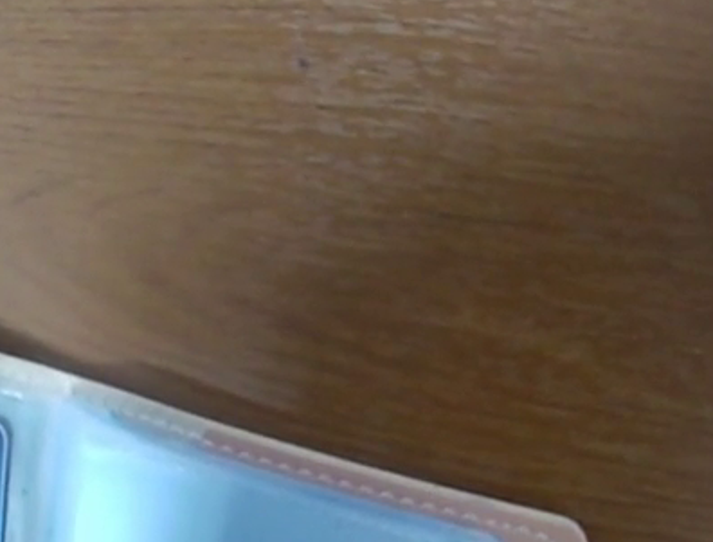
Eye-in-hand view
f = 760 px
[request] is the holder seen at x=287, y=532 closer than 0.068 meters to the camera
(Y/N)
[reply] N
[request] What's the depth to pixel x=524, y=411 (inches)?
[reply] Maybe 4.0 inches.
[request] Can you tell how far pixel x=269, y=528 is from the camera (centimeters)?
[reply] Close to 10.8 centimeters.
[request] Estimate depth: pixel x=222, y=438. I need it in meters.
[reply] About 0.111 meters.
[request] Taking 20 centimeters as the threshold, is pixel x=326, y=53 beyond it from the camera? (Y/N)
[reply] N
